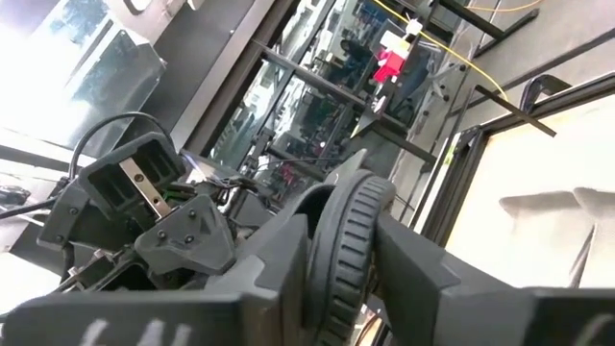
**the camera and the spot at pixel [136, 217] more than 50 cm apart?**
no

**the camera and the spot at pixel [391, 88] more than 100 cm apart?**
yes

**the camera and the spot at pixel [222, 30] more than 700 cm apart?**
no

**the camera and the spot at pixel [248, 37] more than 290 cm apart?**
yes

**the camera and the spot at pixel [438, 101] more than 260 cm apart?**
yes

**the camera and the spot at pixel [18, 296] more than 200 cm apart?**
yes

